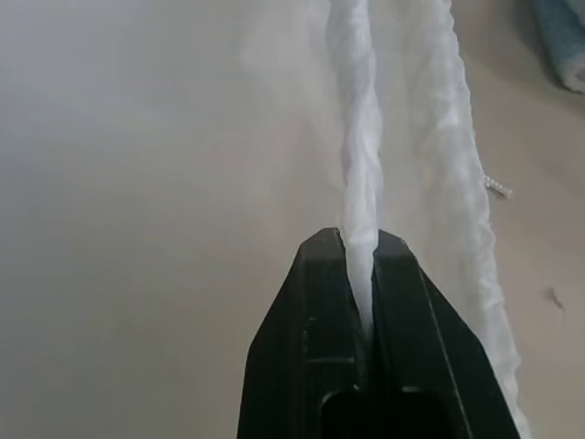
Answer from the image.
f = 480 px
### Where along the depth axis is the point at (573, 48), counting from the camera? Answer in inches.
8.9 inches

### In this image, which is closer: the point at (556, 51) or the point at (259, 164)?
the point at (259, 164)

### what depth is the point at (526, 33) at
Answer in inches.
10.4 inches

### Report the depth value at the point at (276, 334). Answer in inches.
2.5 inches

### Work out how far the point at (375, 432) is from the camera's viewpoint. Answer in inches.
2.4 inches

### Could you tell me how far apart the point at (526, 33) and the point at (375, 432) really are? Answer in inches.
10.6 inches

